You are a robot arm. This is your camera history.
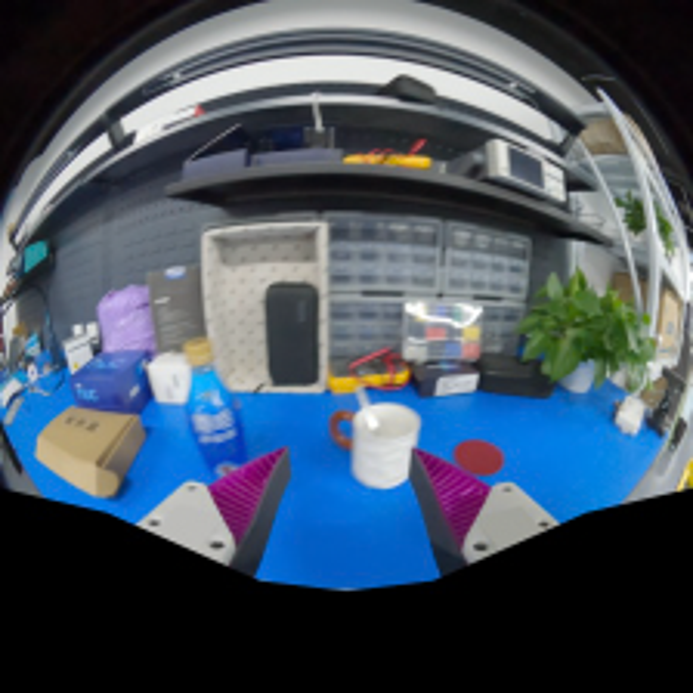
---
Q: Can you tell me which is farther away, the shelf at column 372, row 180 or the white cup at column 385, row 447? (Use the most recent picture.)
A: The shelf.
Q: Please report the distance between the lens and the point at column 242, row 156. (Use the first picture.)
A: ~40.5 cm.
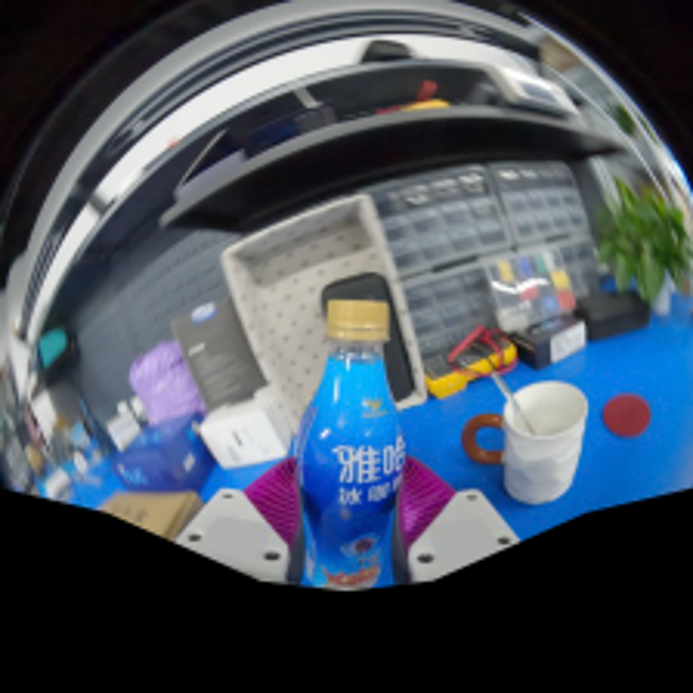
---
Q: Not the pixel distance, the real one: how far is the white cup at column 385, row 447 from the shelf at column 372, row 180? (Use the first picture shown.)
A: ~46.2 cm.
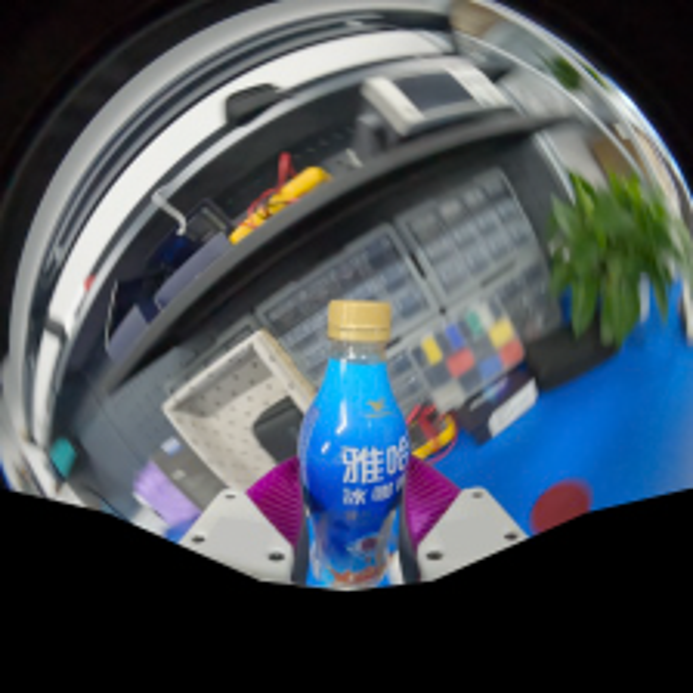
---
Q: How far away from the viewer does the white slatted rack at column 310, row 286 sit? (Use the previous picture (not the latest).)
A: ~47.2 cm.
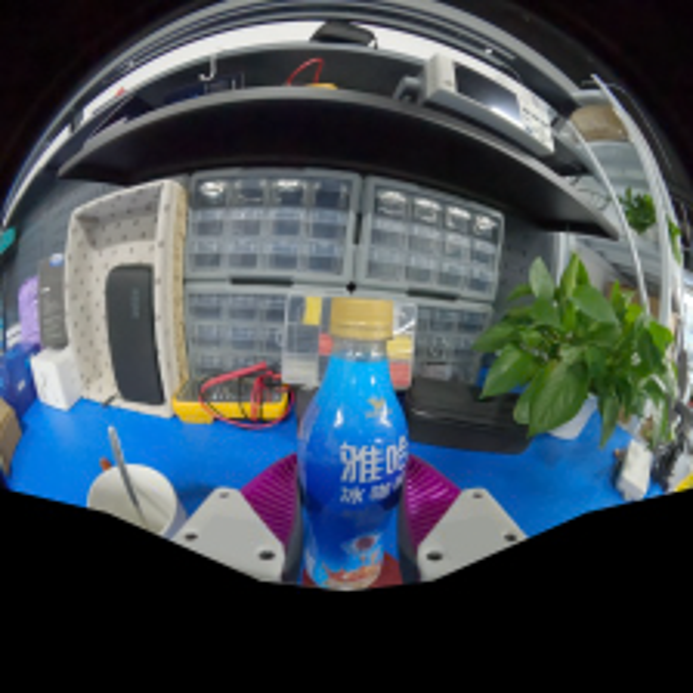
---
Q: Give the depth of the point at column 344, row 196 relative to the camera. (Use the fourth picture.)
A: ~37.5 cm.
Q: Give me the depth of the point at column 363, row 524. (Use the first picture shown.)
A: ~29.1 cm.
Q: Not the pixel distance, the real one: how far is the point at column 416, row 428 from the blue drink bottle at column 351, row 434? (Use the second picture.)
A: ~31.7 cm.
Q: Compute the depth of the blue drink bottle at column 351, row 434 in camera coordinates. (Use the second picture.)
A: ~9.8 cm.
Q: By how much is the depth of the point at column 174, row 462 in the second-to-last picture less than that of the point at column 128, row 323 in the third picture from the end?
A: 25.3 cm.
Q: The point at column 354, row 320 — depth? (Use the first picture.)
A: ~63.1 cm.
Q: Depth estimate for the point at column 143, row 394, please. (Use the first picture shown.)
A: ~49.9 cm.
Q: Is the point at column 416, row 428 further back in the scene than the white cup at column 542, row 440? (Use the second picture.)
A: Yes.
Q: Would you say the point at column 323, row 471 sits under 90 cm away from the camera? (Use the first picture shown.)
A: Yes.
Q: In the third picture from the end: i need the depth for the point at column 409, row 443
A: ~35.7 cm.
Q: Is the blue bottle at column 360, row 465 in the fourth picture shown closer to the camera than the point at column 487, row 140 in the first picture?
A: Yes.
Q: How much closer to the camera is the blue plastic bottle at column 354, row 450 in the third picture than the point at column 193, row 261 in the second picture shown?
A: 55.2 cm.
